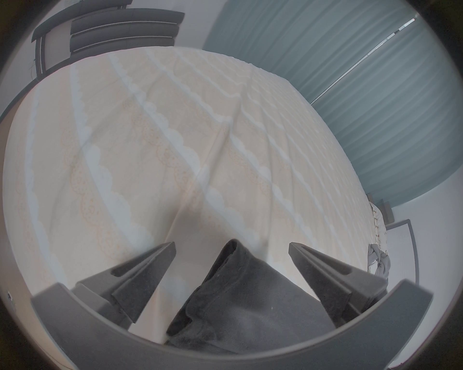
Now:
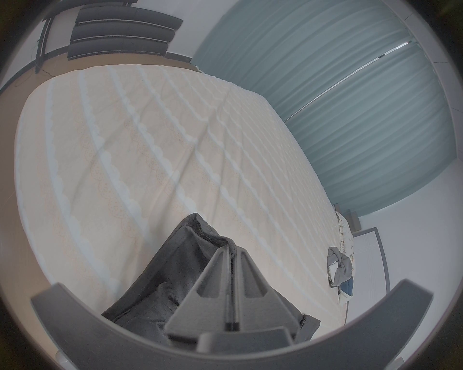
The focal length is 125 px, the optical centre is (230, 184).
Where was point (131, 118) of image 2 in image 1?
[134, 97]
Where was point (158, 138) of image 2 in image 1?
[174, 119]
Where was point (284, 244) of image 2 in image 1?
[338, 251]
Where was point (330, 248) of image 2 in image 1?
[370, 246]
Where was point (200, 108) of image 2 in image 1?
[226, 85]
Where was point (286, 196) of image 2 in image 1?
[334, 189]
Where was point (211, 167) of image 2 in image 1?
[255, 157]
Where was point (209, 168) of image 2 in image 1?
[253, 159]
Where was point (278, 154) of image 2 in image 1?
[318, 139]
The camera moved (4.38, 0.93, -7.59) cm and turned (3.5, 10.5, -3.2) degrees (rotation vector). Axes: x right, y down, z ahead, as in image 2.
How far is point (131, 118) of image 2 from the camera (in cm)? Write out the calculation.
In image 1: (134, 97)
Lens distortion: too large to triangulate
Depth ≈ 17.1 cm
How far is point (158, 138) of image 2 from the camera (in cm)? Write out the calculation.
In image 1: (174, 119)
Lens distortion: too large to triangulate
Depth ≈ 19.6 cm
